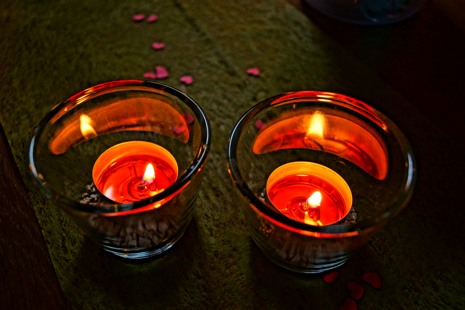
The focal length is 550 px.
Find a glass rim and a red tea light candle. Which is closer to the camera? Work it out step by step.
Glass rim: at (325, 228), depth ≈ 19.6 cm
Red tea light candle: at (134, 171), depth ≈ 25.9 cm
Depths: 19.6 < 25.9
Closer to the camera: glass rim
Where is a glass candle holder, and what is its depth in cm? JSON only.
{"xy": [318, 176], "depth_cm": 25.8}
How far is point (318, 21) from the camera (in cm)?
33.3
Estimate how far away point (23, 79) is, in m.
0.300
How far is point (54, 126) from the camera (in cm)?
23.1
